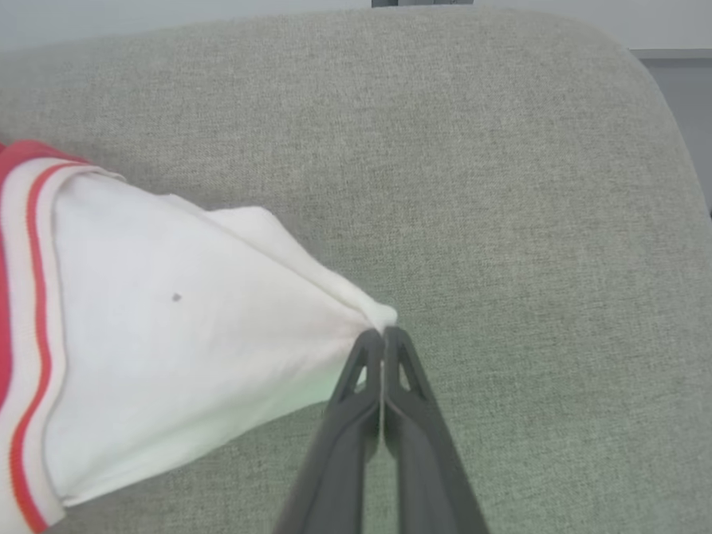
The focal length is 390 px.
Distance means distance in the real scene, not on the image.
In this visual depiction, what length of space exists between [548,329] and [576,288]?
0.026 metres

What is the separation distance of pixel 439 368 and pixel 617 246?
0.110 m

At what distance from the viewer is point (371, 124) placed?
0.210 m

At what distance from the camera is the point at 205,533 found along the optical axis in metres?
0.156

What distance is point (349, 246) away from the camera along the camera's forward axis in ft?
0.646

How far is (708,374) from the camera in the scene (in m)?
0.174

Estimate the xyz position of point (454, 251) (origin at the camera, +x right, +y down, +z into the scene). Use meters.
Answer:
(0.050, -0.008, 0.198)

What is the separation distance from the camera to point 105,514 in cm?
15.7

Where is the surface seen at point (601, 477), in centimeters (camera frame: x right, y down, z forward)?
(10.9, 9.4, 16.6)

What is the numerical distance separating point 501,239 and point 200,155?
16.1 centimetres

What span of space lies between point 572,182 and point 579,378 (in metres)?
0.098

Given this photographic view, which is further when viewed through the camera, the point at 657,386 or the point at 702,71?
the point at 702,71

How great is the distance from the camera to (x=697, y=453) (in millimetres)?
167

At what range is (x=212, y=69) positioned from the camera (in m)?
0.211

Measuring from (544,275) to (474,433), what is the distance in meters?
0.085

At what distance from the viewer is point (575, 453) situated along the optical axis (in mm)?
170

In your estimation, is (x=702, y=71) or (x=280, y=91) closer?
(x=280, y=91)

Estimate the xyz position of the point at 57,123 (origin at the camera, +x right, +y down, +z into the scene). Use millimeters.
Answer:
(-158, -76, 210)

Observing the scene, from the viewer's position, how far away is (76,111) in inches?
8.26

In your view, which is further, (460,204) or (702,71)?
(702,71)

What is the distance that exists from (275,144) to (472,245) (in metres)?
0.115
